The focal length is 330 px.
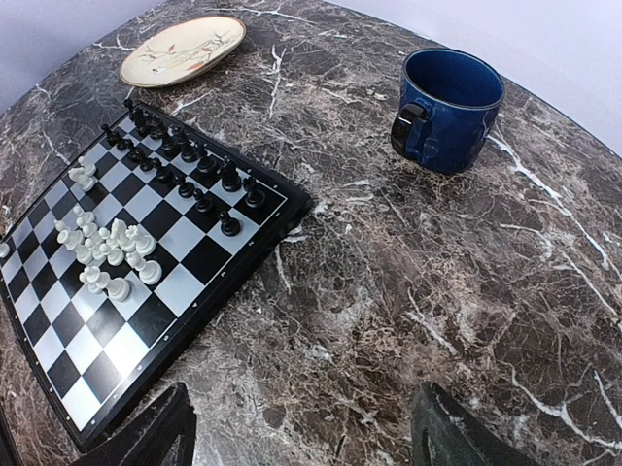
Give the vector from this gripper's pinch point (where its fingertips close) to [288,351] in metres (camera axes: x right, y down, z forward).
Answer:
(-0.010, 0.032, 0.133)

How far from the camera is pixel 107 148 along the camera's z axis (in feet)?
1.108

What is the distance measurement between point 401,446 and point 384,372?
2.15 inches

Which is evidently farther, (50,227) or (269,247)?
(50,227)

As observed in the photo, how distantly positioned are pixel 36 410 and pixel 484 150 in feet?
1.658

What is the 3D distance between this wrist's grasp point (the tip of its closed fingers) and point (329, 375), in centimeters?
13.2

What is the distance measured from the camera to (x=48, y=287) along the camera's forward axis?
25.2 centimetres

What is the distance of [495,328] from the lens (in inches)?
8.47

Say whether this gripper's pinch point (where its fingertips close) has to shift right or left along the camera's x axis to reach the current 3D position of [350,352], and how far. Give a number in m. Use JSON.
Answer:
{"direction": "right", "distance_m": 0.033}

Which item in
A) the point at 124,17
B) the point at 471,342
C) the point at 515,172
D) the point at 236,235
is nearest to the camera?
the point at 471,342

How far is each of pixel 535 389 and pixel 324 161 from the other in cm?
26.9

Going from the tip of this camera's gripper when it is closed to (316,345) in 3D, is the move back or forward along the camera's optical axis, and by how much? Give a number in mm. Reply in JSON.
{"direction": "forward", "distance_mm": 134}

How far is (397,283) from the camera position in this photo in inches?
9.57

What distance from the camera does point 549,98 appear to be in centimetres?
34.5

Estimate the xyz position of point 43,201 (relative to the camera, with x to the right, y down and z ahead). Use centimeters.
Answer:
(-30.7, -3.8, 31.1)

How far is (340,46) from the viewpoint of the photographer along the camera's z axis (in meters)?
0.412

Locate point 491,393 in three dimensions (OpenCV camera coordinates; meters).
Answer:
(0.135, 0.114, 0.193)

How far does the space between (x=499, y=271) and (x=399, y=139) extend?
5.23 inches

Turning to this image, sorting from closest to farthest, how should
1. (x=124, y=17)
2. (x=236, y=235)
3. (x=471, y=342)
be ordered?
(x=471, y=342)
(x=236, y=235)
(x=124, y=17)

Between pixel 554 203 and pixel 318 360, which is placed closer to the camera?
pixel 318 360

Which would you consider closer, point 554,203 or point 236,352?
point 236,352

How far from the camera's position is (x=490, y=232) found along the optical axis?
254 millimetres

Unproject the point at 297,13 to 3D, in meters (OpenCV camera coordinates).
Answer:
(-0.007, -0.377, 0.484)

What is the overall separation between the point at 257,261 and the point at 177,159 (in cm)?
14.1

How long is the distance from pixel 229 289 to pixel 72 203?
21.6cm

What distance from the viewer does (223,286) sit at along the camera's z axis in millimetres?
240

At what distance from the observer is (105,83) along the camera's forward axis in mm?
456
